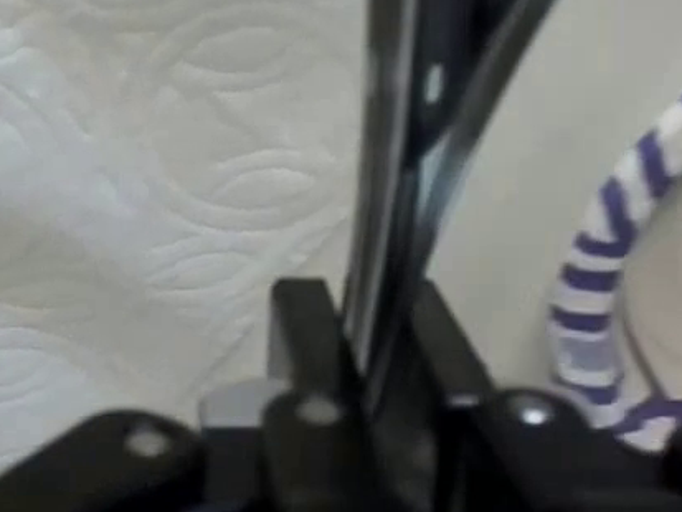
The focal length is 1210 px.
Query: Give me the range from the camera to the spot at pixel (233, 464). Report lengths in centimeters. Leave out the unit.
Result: 12.7
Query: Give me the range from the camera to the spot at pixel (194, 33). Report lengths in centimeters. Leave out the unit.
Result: 26.0
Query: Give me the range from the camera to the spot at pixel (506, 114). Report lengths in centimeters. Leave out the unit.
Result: 28.5
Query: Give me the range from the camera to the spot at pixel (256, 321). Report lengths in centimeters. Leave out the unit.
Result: 30.6
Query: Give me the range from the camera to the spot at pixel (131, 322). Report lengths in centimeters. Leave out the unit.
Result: 30.0
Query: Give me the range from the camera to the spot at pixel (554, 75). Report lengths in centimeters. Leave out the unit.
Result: 28.2
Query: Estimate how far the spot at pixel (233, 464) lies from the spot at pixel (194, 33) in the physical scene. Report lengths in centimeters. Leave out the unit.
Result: 15.2
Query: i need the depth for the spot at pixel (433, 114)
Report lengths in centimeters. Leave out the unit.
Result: 14.0
